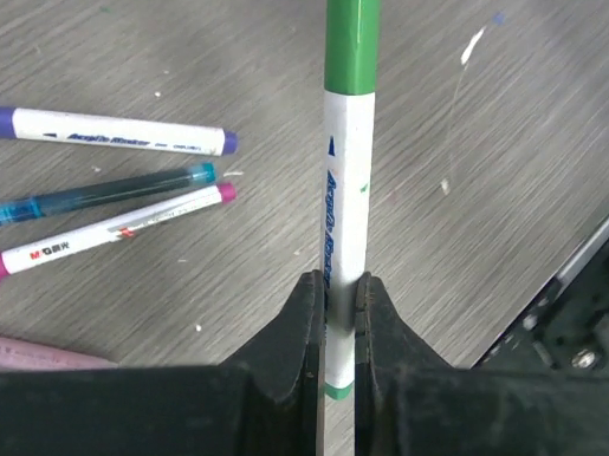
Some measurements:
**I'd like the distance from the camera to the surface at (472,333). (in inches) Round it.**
12

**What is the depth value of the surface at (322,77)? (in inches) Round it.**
11

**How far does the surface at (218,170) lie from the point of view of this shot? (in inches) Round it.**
10

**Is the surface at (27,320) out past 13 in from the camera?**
No

